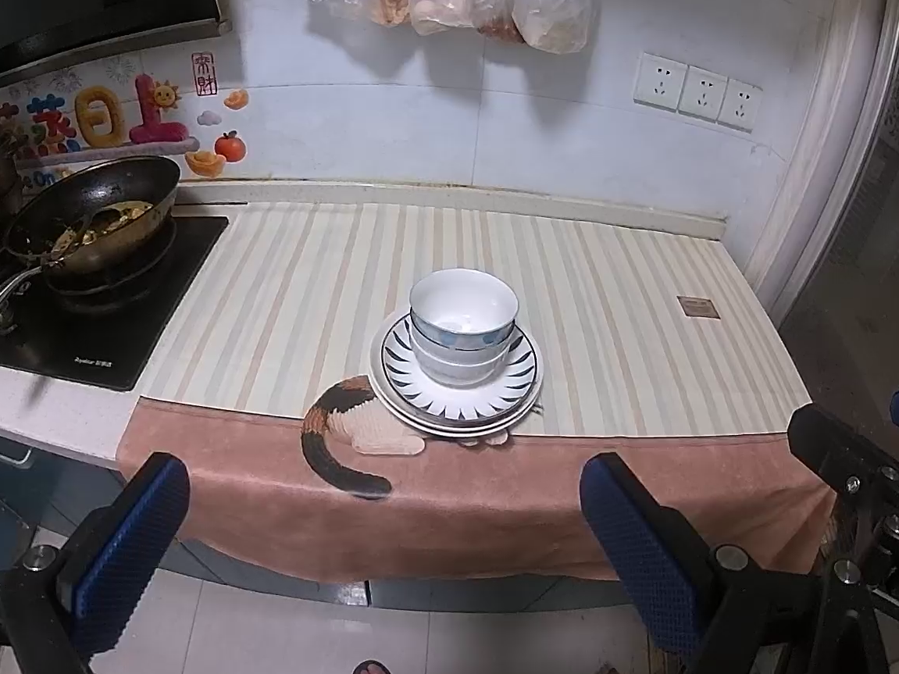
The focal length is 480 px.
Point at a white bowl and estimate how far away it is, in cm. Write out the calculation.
Location: (463, 308)
Edge pixels: (411, 309), (517, 309)
Apparent span = 517 - 411 = 106 px
Real span ≈ 11.4 cm
Depth = focal length * real span / apparent span = 480 * 11.4 / 106 = 51.6 cm
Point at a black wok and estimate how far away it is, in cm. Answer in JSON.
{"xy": [76, 202], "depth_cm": 74.0}
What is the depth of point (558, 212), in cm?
83.4
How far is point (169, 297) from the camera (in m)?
0.682
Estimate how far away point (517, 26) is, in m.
0.552
